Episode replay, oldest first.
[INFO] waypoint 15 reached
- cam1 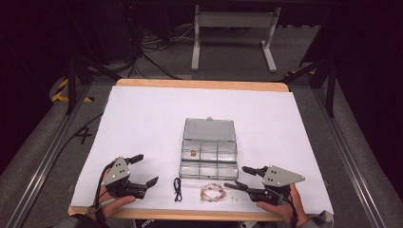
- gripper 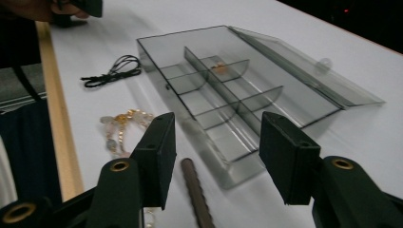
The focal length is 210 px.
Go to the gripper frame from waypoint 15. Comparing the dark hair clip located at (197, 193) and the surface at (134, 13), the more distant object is the surface at (134, 13).
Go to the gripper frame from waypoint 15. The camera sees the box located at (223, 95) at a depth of 22 cm.
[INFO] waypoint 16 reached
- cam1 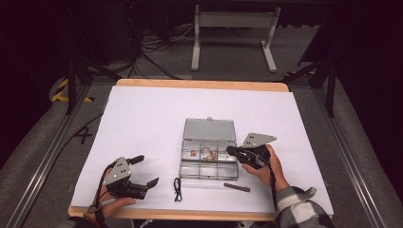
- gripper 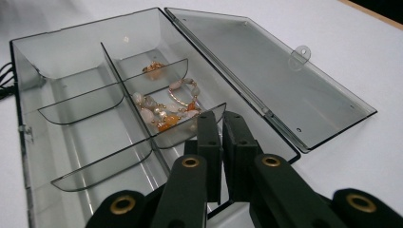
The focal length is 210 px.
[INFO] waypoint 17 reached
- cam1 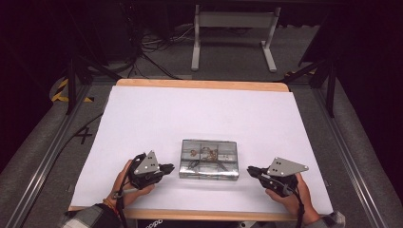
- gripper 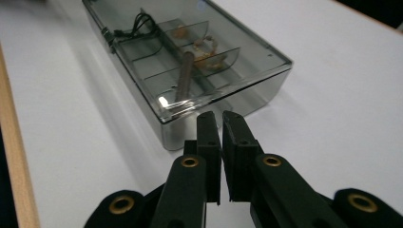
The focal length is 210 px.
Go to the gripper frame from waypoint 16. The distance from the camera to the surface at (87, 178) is 13 cm.
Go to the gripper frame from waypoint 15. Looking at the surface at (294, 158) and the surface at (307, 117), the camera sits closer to the surface at (294, 158).
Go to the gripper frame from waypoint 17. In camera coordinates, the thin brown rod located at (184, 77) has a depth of 19 cm.
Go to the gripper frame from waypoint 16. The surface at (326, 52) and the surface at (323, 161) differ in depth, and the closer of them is the surface at (323, 161).
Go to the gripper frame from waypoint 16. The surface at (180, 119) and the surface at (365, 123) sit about 16 cm from each other.
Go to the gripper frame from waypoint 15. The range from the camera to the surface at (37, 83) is 123 cm.
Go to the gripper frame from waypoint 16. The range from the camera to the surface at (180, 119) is 16 cm.
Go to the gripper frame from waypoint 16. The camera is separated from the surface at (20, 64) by 15 cm.
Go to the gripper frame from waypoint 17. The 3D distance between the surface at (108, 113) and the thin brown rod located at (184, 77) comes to 7 cm.
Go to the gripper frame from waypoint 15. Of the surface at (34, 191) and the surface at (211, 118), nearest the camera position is the surface at (211, 118).
